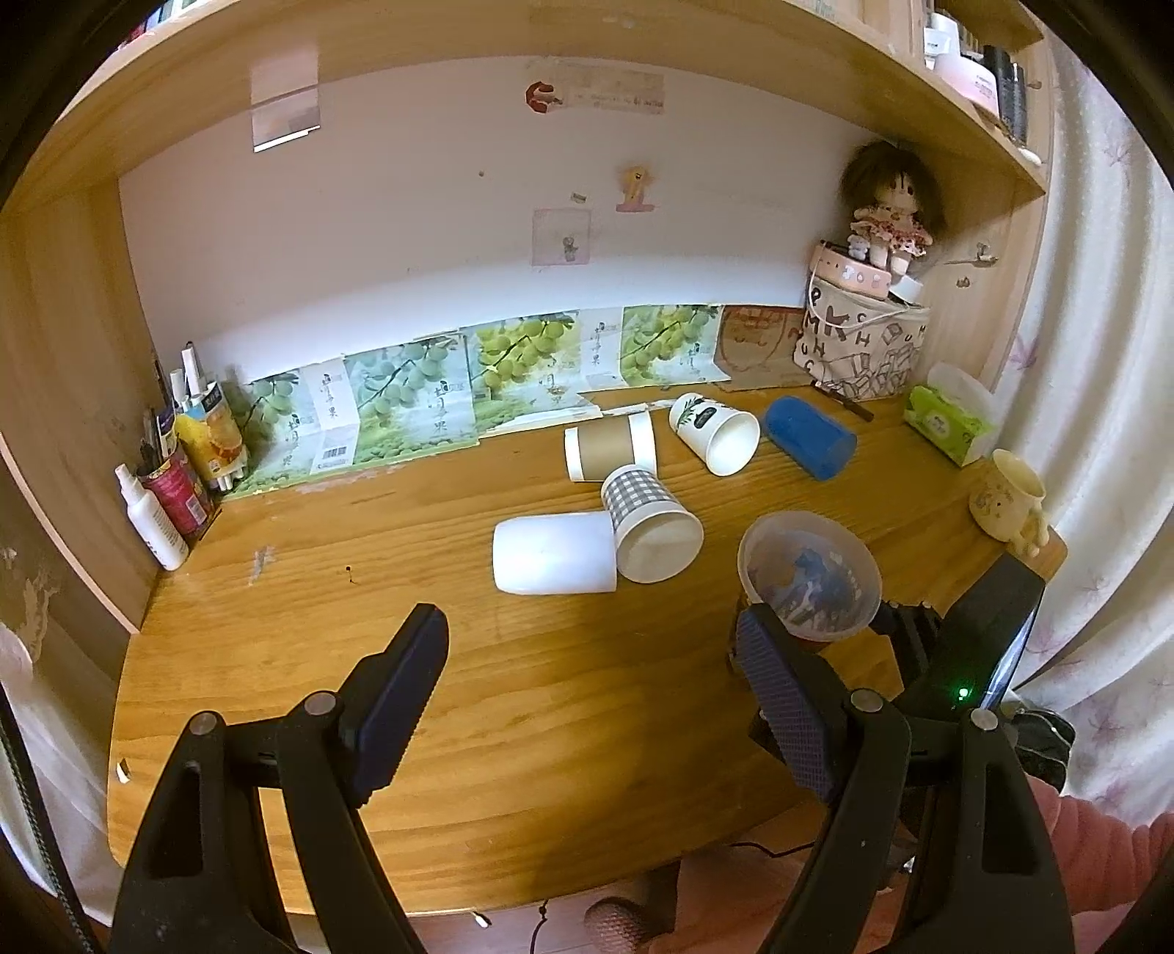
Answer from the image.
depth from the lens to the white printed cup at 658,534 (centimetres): 33.8
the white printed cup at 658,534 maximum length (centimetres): 9.4
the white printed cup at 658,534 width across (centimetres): 5.8
